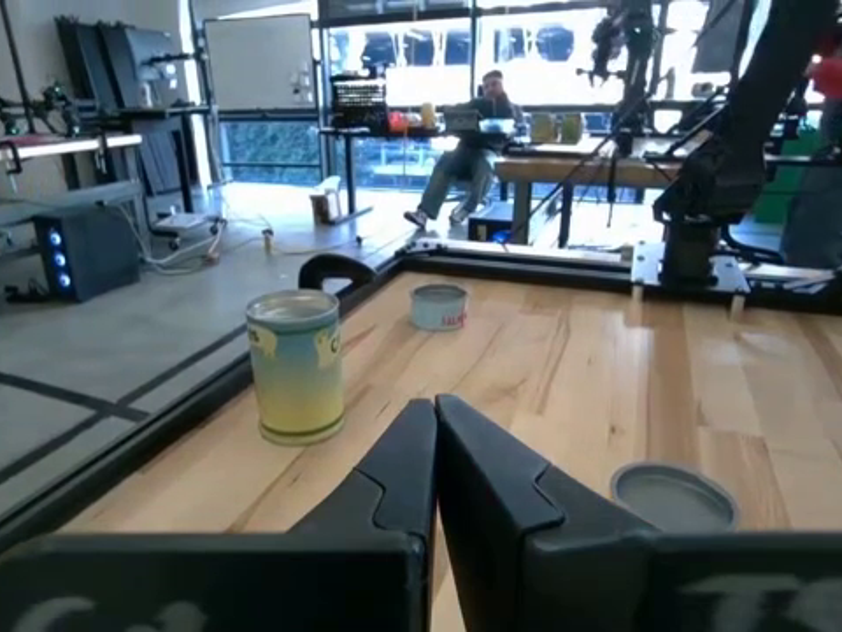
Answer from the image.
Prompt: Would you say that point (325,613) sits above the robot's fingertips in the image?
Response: no

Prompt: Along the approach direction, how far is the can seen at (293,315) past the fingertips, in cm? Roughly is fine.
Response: 28 centimeters

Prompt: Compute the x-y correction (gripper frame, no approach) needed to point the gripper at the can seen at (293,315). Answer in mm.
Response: 71 millimeters left / 76 millimeters down

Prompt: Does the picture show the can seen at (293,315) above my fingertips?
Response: yes

